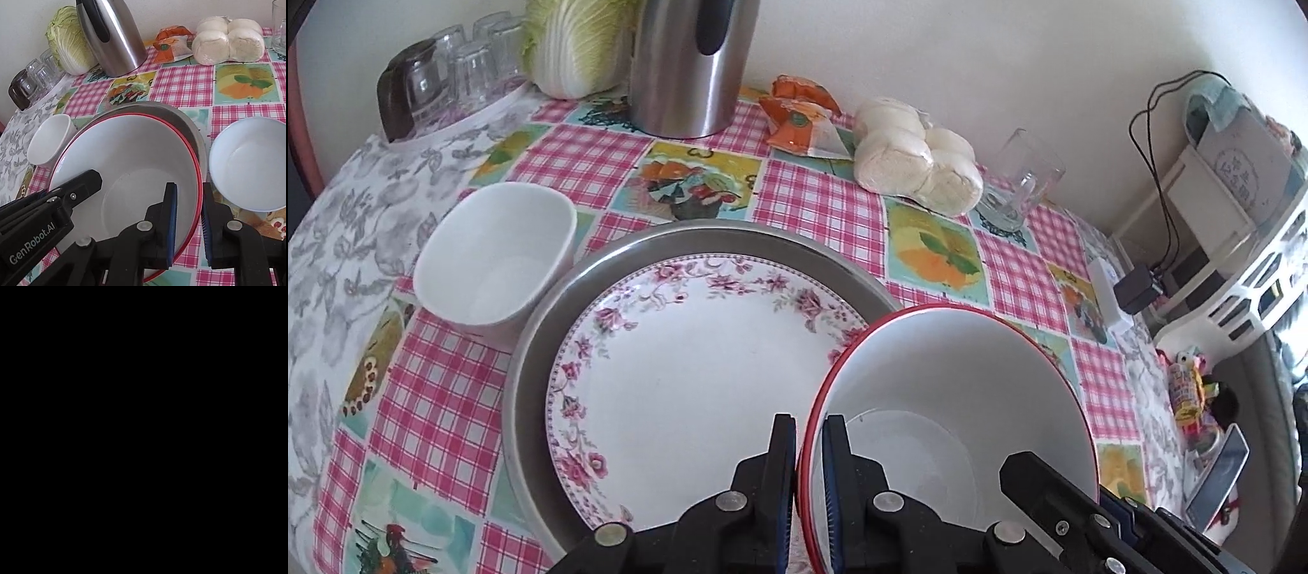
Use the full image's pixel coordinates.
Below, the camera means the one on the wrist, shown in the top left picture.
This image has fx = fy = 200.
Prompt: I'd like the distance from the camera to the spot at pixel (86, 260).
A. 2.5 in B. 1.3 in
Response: A.

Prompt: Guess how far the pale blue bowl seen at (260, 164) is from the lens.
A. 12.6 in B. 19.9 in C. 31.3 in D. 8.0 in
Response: D.

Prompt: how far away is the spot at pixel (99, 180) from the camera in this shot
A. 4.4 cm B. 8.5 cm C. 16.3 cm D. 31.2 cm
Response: C.

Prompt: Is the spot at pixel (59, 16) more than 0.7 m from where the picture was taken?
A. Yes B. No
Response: B.

